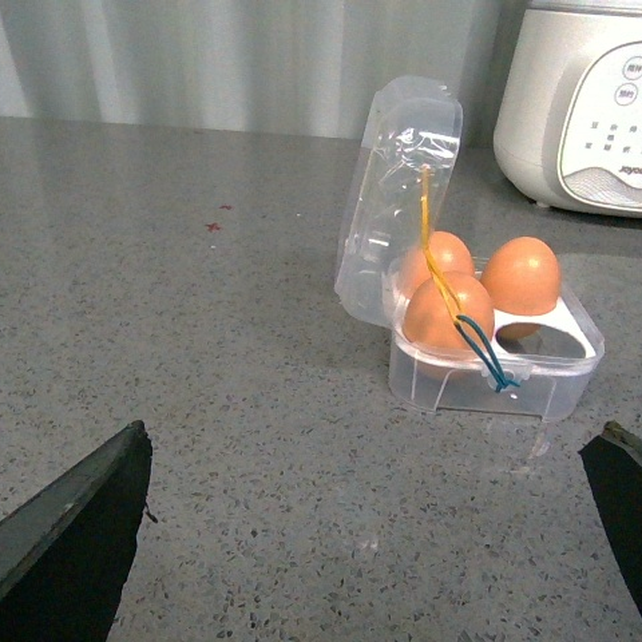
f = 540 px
What forward distance along the gripper's axis separates the fingertips from the box near (496,361)? Reply in plain English.
4.5 inches in the pointing direction.
Left or right of the gripper: the box near (496,361)? Reply in plain English.
Hmm, right.
